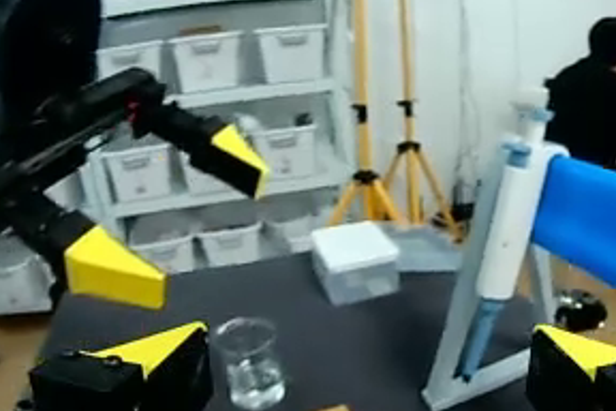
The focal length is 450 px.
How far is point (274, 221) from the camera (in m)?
2.183
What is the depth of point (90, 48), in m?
0.198
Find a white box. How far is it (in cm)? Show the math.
Pixel: (356, 255)
Edges: (317, 270), (398, 253)
Size in the image = √((398 − 317)² + (270 − 253)²) = 83 px
Physical size ≈ 11.6 cm
Depth = focal length × physical size / size in the image = 450 × 11.6 / 83 = 62.9 cm
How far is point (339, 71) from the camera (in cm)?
217.4
